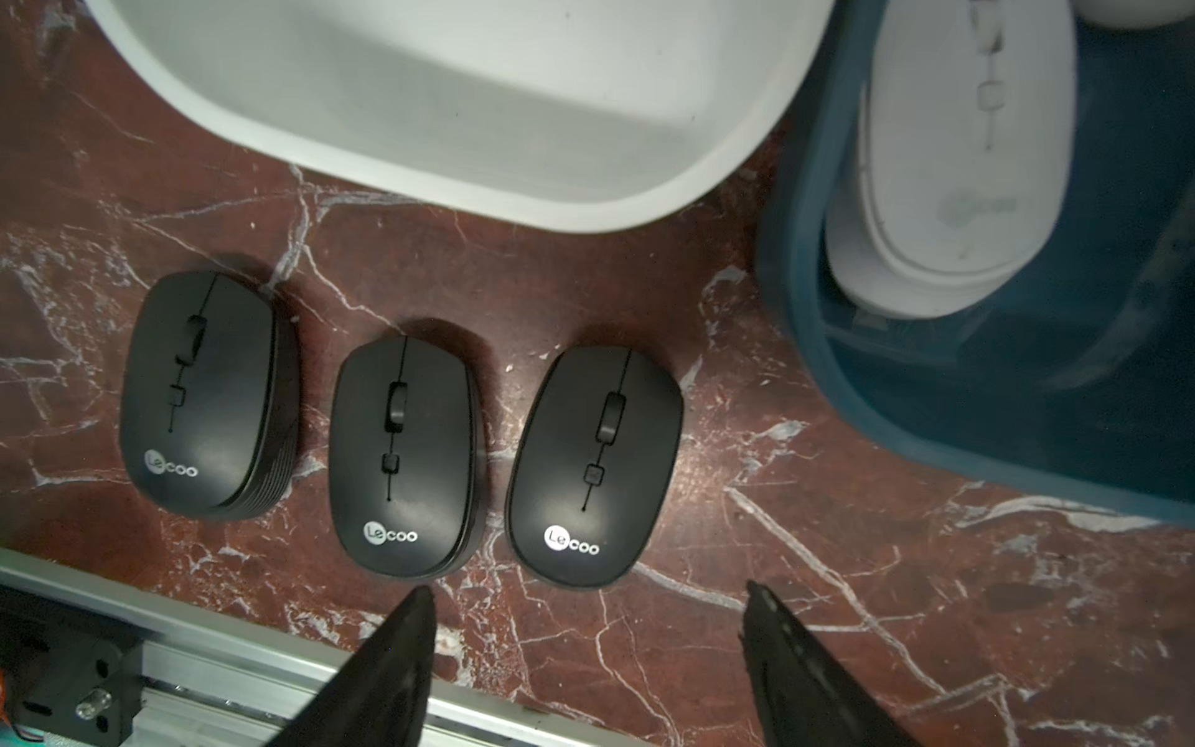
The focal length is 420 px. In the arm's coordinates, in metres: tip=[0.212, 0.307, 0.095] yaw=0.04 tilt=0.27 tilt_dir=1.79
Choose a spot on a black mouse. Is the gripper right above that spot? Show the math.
Black mouse: pixel (595, 460)
Where the gripper would land: (599, 486)
Error right in the image ~ -0.002 m
Error up in the image ~ 0.009 m
Image right, in the arm's axes = (cos(yaw), sin(yaw)) = (cos(0.04), sin(0.04)) = (0.999, 0.040)
Image up, in the arm's axes = (-sin(yaw), cos(yaw)) = (-0.040, 0.999)
Move = error right * image right + error up * image up = -0.002 * (0.999, 0.040) + 0.009 * (-0.040, 0.999) = (-0.002, 0.009) m
Goal = tip + move = (0.212, 0.307) + (-0.002, 0.009) = (0.210, 0.316) m
Distance to move = sqrt((-0.002)**2 + 0.009**2) = 0.009 m
Lined up (within 0.02 m)? 0.009 < 0.02, so yes
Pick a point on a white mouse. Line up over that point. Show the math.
White mouse: pixel (965, 141)
Where the gripper would land: (599, 486)
Error right in the image ~ 0.100 m
Error up in the image ~ 0.104 m
Image right, in the arm's axes = (cos(yaw), sin(yaw)) = (cos(0.04), sin(0.04)) = (0.999, 0.040)
Image up, in the arm's axes = (-sin(yaw), cos(yaw)) = (-0.040, 0.999)
Move = error right * image right + error up * image up = 0.100 * (0.999, 0.040) + 0.104 * (-0.040, 0.999) = (0.096, 0.108) m
Goal = tip + move = (0.212, 0.307) + (0.096, 0.108) = (0.308, 0.415) m
Distance to move = sqrt(0.096**2 + 0.108**2) = 0.144 m
Already lined up (within 0.02 m)? 0.144 >= 0.02, so no
